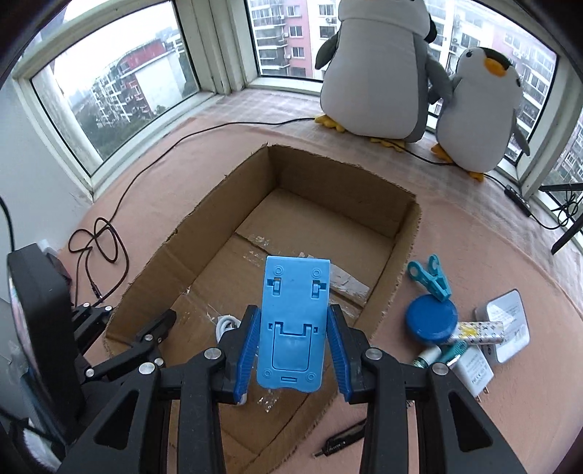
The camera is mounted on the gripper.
How far from the camera would you say the teal clip at (431, 279) is in centimetres?

17.6cm.

Compare the patterned tube at (477, 334) with the blue phone stand at (291, 321): which one is closer to the camera?

The blue phone stand.

Compute the depth difference, the blue round lid at (431, 319) minus pixel (425, 378). (Unit: centimetres)

9.6cm.

Which one's nearer, pixel (441, 308) or pixel (363, 237)?

Pixel (441, 308).

What's the distance from my viewpoint to pixel (300, 185) in centimetres?

24.2cm.

The patterned tube at (477, 334) is how far from the blue phone stand at (291, 321) in centimetres?

16.8cm.

